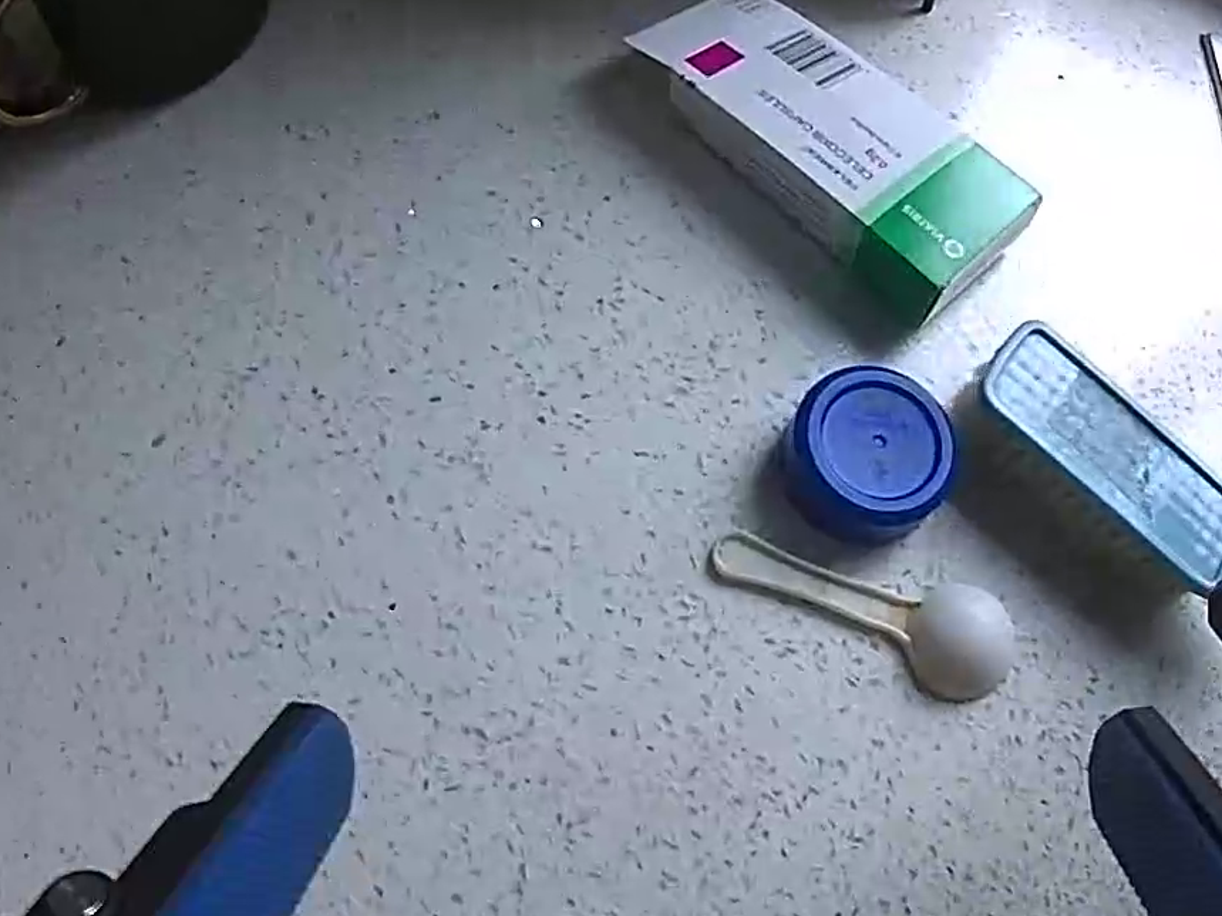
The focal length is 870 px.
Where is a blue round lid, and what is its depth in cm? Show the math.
Position in the image: (869, 454)
Edges: (804, 518), (928, 393)
Size in the image = √((928 - 804)² + (518 - 393)²) = 176 px
Real size ≈ 4.7 cm
Depth = focal length · real size / size in the image = 870 · 4.7 / 176 = 23.2 cm
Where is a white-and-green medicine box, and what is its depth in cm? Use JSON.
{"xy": [845, 162], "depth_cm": 24.4}
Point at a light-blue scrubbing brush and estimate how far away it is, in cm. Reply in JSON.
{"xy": [1123, 461], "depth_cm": 22.1}
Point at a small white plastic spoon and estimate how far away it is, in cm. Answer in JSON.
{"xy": [888, 603], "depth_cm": 22.2}
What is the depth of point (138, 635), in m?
0.188
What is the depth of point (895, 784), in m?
0.205
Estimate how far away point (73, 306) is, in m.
0.217
